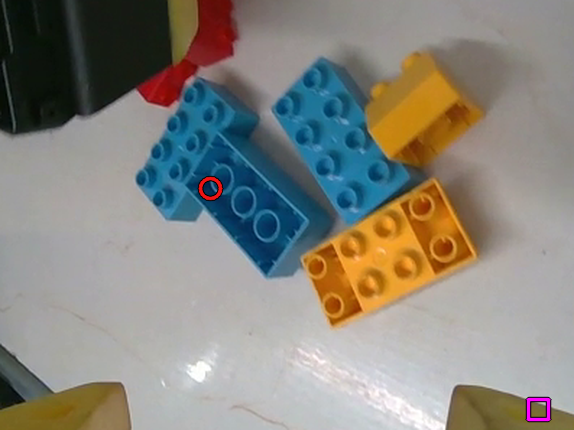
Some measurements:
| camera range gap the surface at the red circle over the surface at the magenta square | 17.7 centimetres |
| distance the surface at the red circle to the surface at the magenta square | 19.5 centimetres |
